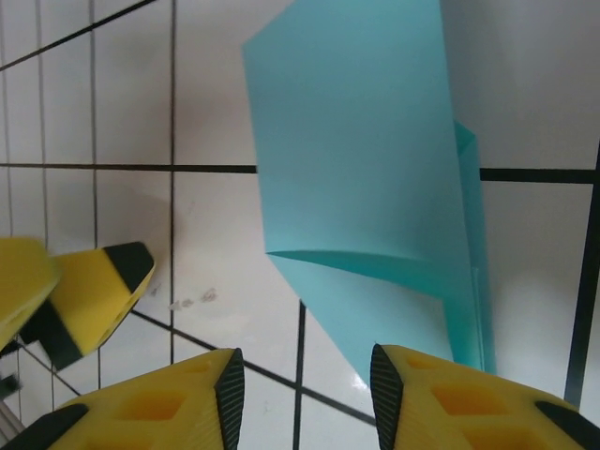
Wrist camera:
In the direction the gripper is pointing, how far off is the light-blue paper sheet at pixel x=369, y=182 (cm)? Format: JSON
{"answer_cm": 6.3}
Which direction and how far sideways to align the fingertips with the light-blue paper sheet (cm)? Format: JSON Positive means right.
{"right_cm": 2.4}
